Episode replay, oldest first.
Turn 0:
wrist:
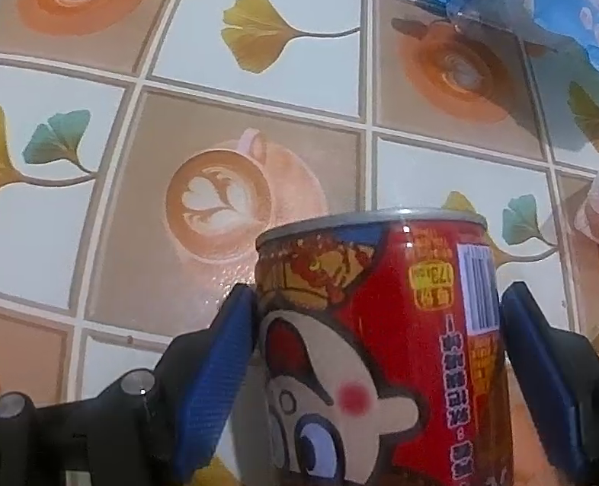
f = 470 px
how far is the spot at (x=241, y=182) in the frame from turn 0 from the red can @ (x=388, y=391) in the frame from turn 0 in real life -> About 10.8 cm.
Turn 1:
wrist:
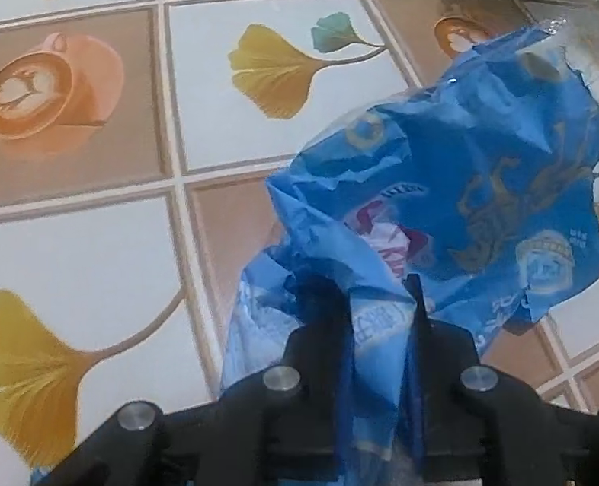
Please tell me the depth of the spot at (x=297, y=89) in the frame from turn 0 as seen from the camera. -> About 19.2 cm.
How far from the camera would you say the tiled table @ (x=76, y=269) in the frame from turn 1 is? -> About 12.6 cm.
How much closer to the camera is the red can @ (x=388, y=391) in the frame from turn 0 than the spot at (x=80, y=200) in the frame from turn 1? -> 5.0 cm.
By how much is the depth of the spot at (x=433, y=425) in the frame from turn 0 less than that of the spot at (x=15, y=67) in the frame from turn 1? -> 7.2 cm.
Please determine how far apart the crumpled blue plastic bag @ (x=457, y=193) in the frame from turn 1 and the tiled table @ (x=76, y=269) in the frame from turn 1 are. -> About 10.6 cm.
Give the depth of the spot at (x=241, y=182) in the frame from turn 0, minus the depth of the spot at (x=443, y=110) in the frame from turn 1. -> 7.9 cm.
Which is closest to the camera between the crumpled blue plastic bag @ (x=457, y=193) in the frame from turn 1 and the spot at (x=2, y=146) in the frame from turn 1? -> The crumpled blue plastic bag @ (x=457, y=193) in the frame from turn 1.
